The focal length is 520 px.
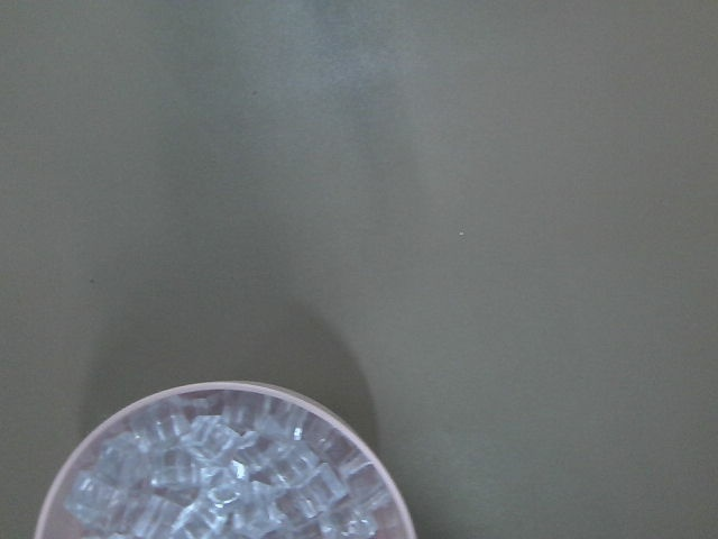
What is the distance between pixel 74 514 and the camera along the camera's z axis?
279mm

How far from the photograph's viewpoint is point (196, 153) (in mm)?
358

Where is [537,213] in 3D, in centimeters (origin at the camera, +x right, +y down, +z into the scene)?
(12.2, -3.7, 35.7)

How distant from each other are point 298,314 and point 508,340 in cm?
14.6

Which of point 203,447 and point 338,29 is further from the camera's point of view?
point 338,29

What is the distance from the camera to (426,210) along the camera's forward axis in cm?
35.8

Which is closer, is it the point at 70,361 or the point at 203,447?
the point at 203,447

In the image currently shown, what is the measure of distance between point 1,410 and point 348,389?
9.55 inches

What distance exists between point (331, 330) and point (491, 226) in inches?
5.20

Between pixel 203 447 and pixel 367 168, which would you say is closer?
pixel 203 447

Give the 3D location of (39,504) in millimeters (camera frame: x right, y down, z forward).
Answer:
(-224, 166, 361)

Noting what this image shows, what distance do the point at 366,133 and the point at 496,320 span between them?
157 mm

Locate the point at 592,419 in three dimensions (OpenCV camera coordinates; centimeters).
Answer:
(16.1, 10.5, 35.8)

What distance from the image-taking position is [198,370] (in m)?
0.359

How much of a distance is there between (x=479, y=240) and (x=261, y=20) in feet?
0.701

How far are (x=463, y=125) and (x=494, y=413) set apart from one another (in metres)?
0.200

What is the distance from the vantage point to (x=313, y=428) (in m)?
0.297

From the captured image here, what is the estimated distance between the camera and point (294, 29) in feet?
1.174

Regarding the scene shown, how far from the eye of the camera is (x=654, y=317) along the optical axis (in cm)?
35.7

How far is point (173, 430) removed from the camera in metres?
0.281

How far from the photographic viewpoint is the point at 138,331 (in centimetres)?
35.9
